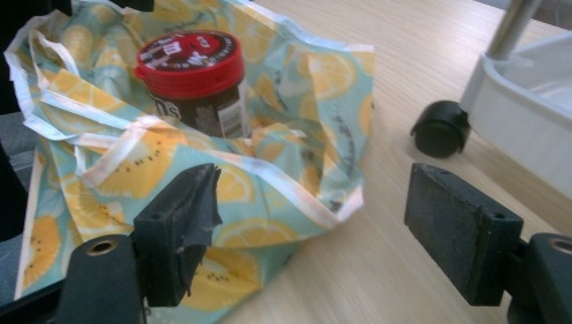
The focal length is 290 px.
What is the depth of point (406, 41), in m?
0.362
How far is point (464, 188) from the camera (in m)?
0.081
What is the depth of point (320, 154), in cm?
16.0
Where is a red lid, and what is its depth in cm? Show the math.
Pixel: (192, 65)
Edges: (135, 70), (242, 58)
Size in pixels = sqrt((242 - 135)^2 + (70 - 58)^2) = 108 px
True size ≈ 6.5 cm
Depth = focal length * true size / size in pixels = 290 * 6.5 / 108 = 17.5 cm
